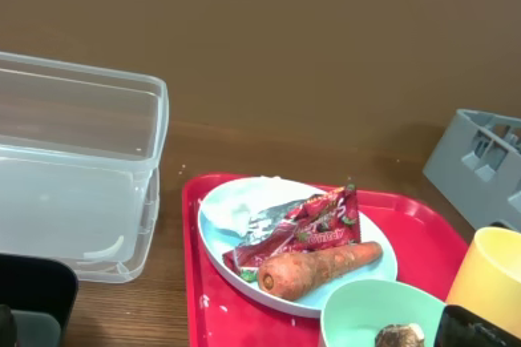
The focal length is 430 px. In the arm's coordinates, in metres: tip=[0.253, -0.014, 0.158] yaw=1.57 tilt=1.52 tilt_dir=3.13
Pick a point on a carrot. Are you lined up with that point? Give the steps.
Carrot: pixel (293, 273)
Going straight down, the gripper lands: below the picture
Gap right in the picture ~ 0.074 m
Gap up in the picture ~ 0.176 m
Picture right, in the arm's axes = (cos(yaw), sin(yaw)) = (cos(1.57), sin(1.57)) = (0.001, 1.000)
Picture up, in the arm's axes = (-sin(yaw), cos(yaw)) = (-1.000, 0.001)
Move = gap right * picture right + gap up * picture up = 0.074 * (0.001, 1.000) + 0.176 * (-1.000, 0.001) = (-0.176, 0.074) m
Goal = tip + move = (0.253, -0.014) + (-0.176, 0.074) = (0.077, 0.060) m
Distance to move = sqrt((-0.176)**2 + 0.074**2) = 0.191 m
Lined up (within 0.02 m)? 0.191 >= 0.02, so no
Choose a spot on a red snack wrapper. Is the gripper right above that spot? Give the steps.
Red snack wrapper: pixel (319, 226)
Going straight down, the gripper lands: below the picture
Gap right in the picture ~ 0.106 m
Gap up in the picture ~ 0.241 m
Picture right, in the arm's axes = (cos(yaw), sin(yaw)) = (cos(1.57), sin(1.57)) = (0.001, 1.000)
Picture up, in the arm's axes = (-sin(yaw), cos(yaw)) = (-1.000, 0.001)
Move = gap right * picture right + gap up * picture up = 0.106 * (0.001, 1.000) + 0.241 * (-1.000, 0.001) = (-0.241, 0.106) m
Goal = tip + move = (0.253, -0.014) + (-0.241, 0.106) = (0.012, 0.092) m
Distance to move = sqrt((-0.241)**2 + 0.106**2) = 0.263 m
Lined up (within 0.02 m)? 0.263 >= 0.02, so no
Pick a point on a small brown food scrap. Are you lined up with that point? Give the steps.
Small brown food scrap: pixel (399, 341)
Going straight down, the gripper lands: below the picture
Gap right in the picture ~ 0.145 m
Gap up in the picture ~ 0.133 m
Picture right, in the arm's axes = (cos(yaw), sin(yaw)) = (cos(1.57), sin(1.57)) = (0.001, 1.000)
Picture up, in the arm's axes = (-sin(yaw), cos(yaw)) = (-1.000, 0.001)
Move = gap right * picture right + gap up * picture up = 0.145 * (0.001, 1.000) + 0.133 * (-1.000, 0.001) = (-0.133, 0.145) m
Goal = tip + move = (0.253, -0.014) + (-0.133, 0.145) = (0.120, 0.131) m
Distance to move = sqrt((-0.133)**2 + 0.145**2) = 0.197 m
Lined up (within 0.02 m)? 0.197 >= 0.02, so no
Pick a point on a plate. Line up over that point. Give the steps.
Plate: pixel (281, 189)
Going straight down, the gripper lands: below the picture
Gap right in the picture ~ 0.084 m
Gap up in the picture ~ 0.325 m
Picture right, in the arm's axes = (cos(yaw), sin(yaw)) = (cos(1.57), sin(1.57)) = (0.001, 1.000)
Picture up, in the arm's axes = (-sin(yaw), cos(yaw)) = (-1.000, 0.001)
Move = gap right * picture right + gap up * picture up = 0.084 * (0.001, 1.000) + 0.325 * (-1.000, 0.001) = (-0.325, 0.084) m
Goal = tip + move = (0.253, -0.014) + (-0.325, 0.084) = (-0.072, 0.070) m
Distance to move = sqrt((-0.325)**2 + 0.084**2) = 0.336 m
Already lined up (within 0.02 m)? 0.336 >= 0.02, so no
